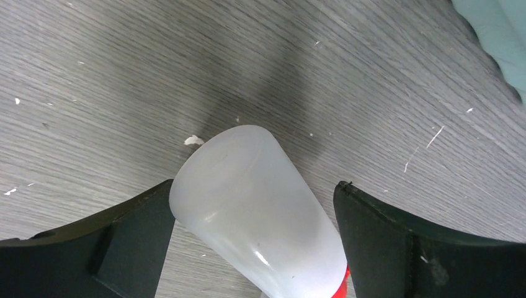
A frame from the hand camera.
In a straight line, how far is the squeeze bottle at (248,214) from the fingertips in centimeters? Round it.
The fingertips are 3 cm from the squeeze bottle at (248,214).
